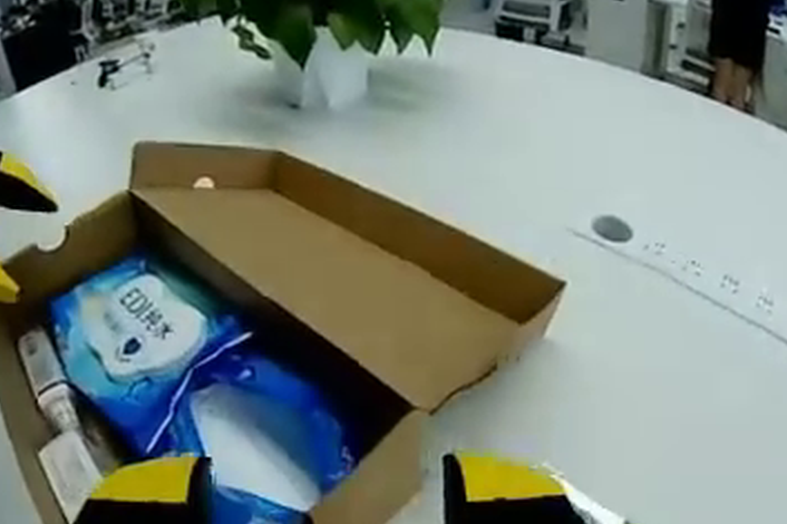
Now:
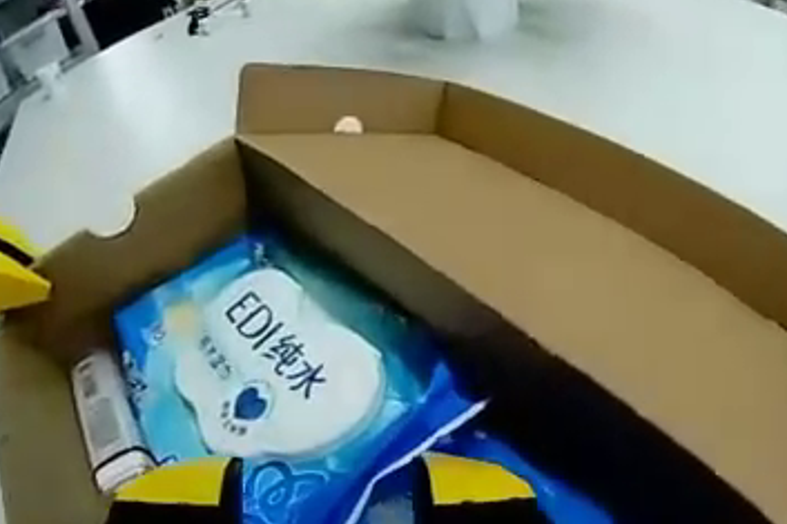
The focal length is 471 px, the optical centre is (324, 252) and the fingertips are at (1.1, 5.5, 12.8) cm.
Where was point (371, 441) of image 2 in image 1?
[192, 357]
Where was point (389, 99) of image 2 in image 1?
[235, 165]
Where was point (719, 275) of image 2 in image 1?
[455, 282]
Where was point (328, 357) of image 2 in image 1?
[176, 319]
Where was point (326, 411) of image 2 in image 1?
[173, 346]
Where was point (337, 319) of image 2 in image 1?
[184, 301]
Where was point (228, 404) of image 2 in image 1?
[119, 348]
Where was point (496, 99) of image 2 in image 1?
[310, 165]
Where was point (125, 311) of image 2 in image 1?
[57, 300]
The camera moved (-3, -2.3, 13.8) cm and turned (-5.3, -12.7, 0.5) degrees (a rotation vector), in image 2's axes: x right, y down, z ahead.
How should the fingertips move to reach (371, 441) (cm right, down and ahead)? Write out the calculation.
Same point in image 1: (192, 357)
Lens distortion: small
Corrected for the turn = (192, 357) rotated by (5.3, 12.7, -0.5) degrees = (302, 310)
Disparity in y = 310 - 441 = -131 px
Pixels from centre = 310 - 252 = 58 px
Depth = (focal length * move down - pixels from centre * move ahead) / disparity = (471 * (-2.3) - 58 * 13.8) / (-131) = (-1083.3 - 800.4) / (-131) = -1883.7 / (-131) = 14.4 cm
Right of the camera ~ 1.5 cm
Down from the camera ~ 6.2 cm
Offset = (right, down, depth) - fingertips = (1.5, 6.2, 14.4) - (1.1, 5.5, 12.8) = (0.4, 0.7, 1.6) cm
If I closed now, would that point be between the fingertips? no
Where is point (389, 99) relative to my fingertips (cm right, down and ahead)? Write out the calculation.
Same point in image 1: (235, 165)
Lens distortion: too large to triangulate
Depth ~ 28.4 cm
Right of the camera ~ 4.1 cm
Down from the camera ~ -9.7 cm
Offset = (right, down, depth) - fingertips = (4.1, -9.7, 28.4) - (1.1, 5.5, 12.8) = (3.0, -15.2, 15.6) cm
If I closed now, would that point be between the fingertips? no
